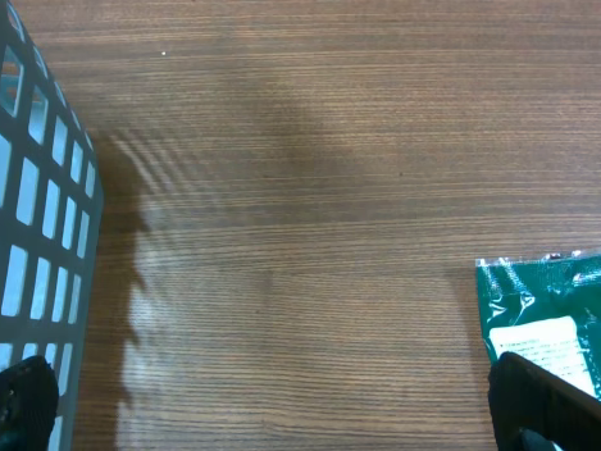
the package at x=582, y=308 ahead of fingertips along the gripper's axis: 0.147 meters.
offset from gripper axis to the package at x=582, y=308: Right 0.199 meters, down 0.089 meters.
